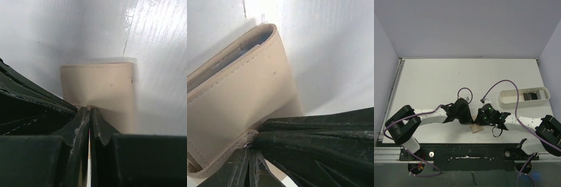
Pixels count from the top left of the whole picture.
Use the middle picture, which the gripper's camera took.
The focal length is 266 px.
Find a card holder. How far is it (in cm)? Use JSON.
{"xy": [231, 105], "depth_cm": 13.4}
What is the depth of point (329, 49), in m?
0.186
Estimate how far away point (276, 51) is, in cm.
13.4
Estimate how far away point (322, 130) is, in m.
0.130
